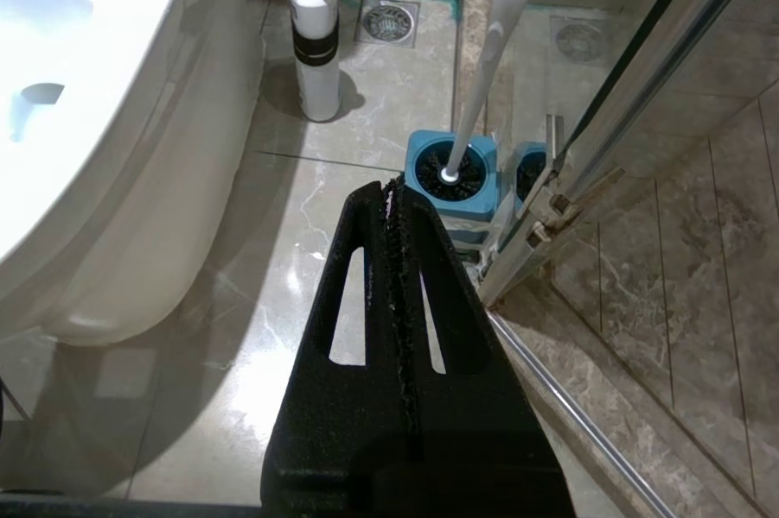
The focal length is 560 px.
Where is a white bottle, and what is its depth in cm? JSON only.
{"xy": [315, 15], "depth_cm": 64.1}
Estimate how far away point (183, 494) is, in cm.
63.5
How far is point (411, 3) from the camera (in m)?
0.921
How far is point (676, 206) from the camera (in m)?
0.746
